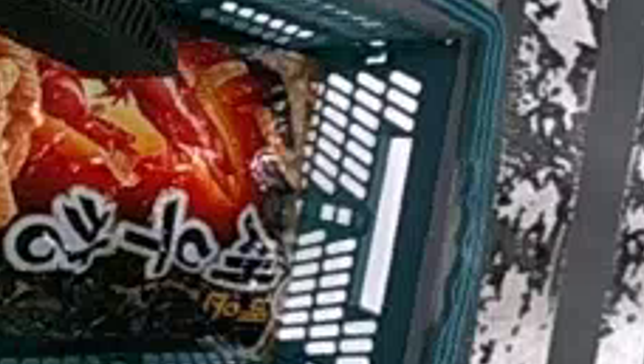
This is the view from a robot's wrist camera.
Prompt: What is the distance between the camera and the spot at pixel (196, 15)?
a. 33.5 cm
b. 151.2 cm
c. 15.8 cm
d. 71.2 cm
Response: a

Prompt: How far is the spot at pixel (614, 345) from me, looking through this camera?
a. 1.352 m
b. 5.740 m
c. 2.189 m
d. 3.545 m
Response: c

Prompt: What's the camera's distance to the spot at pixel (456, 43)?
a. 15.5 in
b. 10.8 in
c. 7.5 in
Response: b

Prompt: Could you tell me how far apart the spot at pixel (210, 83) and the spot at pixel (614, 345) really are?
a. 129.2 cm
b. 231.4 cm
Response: b

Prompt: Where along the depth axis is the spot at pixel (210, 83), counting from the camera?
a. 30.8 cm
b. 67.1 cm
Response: a

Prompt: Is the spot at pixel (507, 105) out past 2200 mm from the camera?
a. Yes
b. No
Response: b

